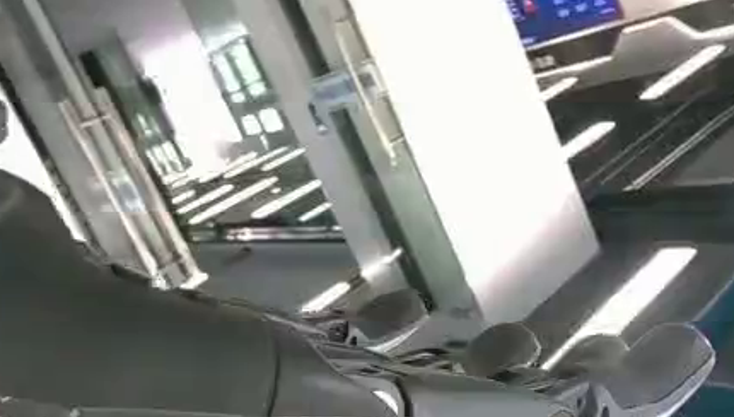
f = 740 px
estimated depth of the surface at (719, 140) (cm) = 582.9
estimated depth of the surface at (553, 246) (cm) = 408.0
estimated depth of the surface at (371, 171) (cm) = 413.1
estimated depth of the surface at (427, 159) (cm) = 359.8
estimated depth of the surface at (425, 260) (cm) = 395.8
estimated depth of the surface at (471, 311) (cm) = 382.4
